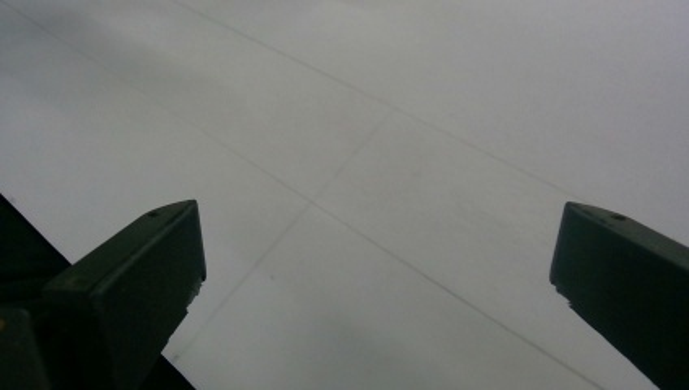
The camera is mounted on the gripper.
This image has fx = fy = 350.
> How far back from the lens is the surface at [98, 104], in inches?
10.2
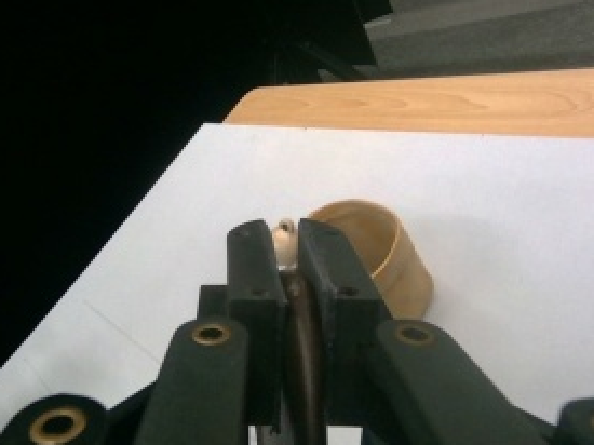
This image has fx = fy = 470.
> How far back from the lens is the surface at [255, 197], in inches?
19.8
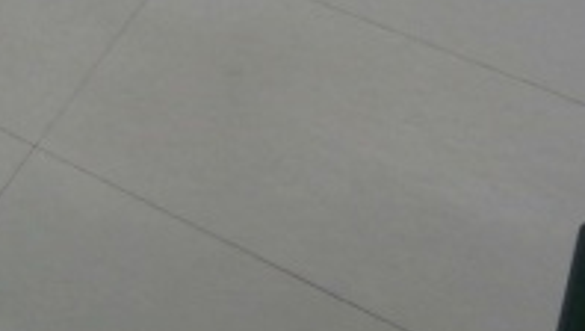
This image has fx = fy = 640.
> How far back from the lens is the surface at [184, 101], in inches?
8.0
